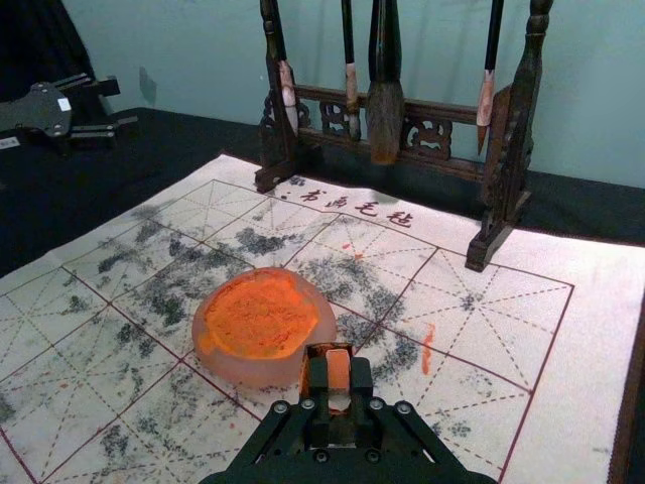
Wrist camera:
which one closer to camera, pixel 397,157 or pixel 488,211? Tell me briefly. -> It looks like pixel 488,211 is nearer.
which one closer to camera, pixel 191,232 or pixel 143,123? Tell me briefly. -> It looks like pixel 191,232 is nearer.
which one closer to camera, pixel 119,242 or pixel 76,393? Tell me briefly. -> It looks like pixel 76,393 is nearer.
